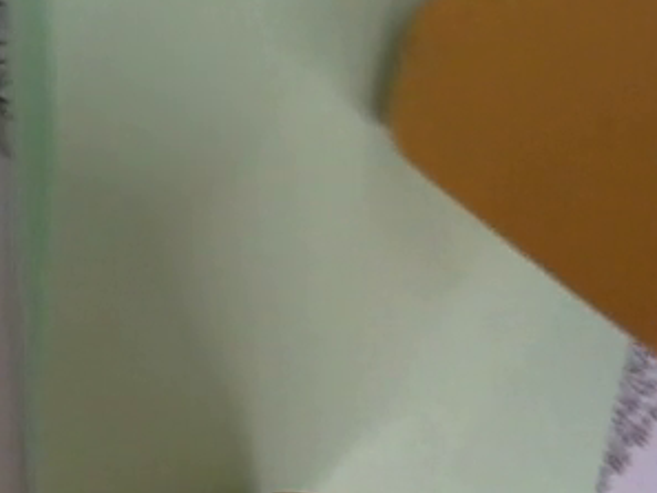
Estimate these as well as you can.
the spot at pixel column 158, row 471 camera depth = 9.0 centimeters
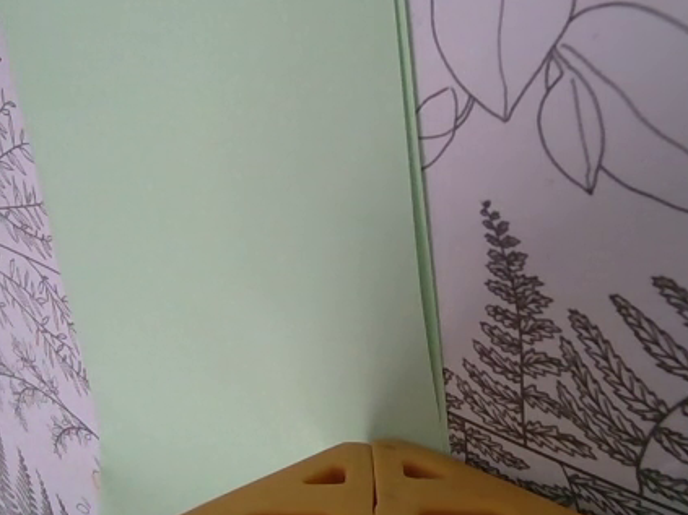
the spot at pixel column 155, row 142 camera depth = 10.5 centimeters
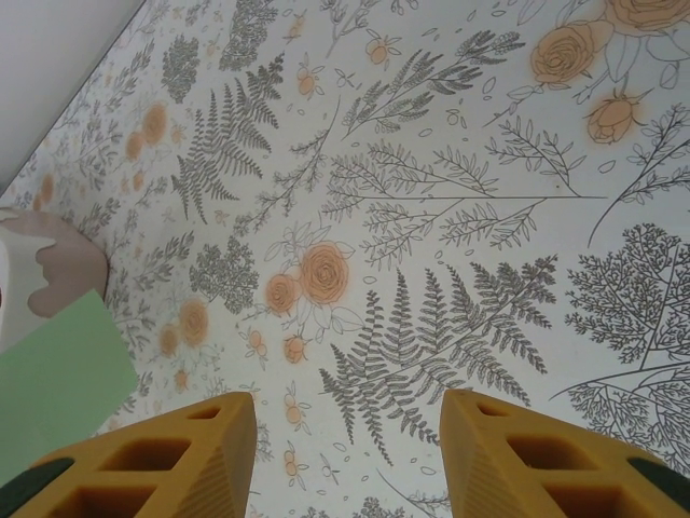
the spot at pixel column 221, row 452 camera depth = 7.1 centimeters
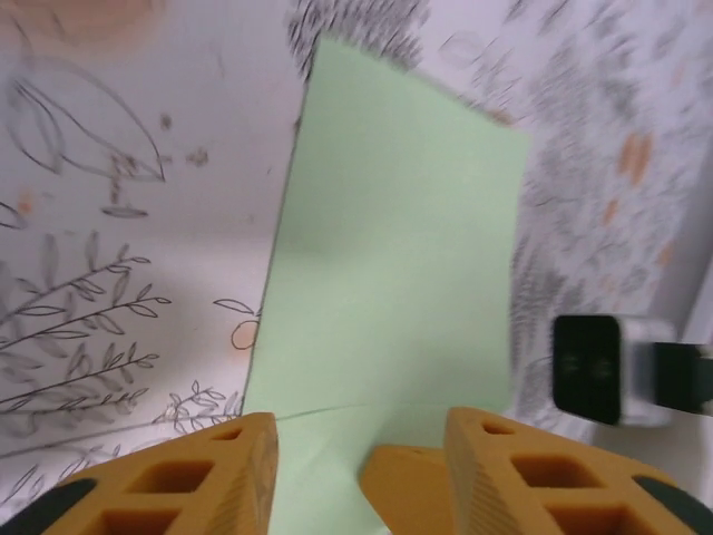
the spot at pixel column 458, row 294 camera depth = 18.0 centimeters
